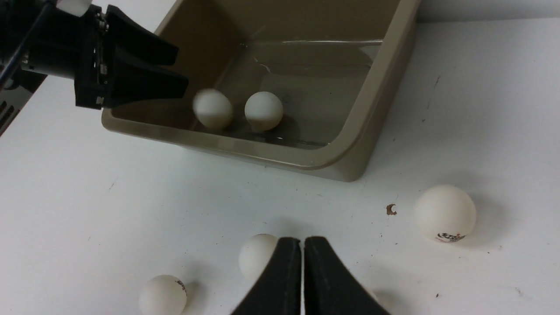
Query: At what distance from the camera does the spot at pixel column 448, row 200 appear?
Result: Somewhere near 268 mm.
Query: Which is closer: the spot at pixel column 410, row 270, the spot at pixel column 51, row 176?
Result: The spot at pixel column 410, row 270 is the nearer one.
Query: Distance of the spot at pixel column 223, row 25 from the lens?
Result: I'd estimate 521 mm.
Query: Of the two, the spot at pixel column 253, row 252 and the spot at pixel column 450, row 57, which is closest to the camera?
Result: The spot at pixel column 253, row 252 is the nearer one.
Query: Roughly how far is the spot at pixel column 450, row 57 from the spot at pixel column 408, row 285 in the actual scene?
Result: About 217 mm.
Query: Please tell me the depth of the spot at pixel column 408, row 285 as seen from the camera.
Result: Roughly 287 mm.
Query: How far does the spot at pixel column 253, row 252 sit from the spot at pixel column 448, row 200?
Result: About 153 mm.
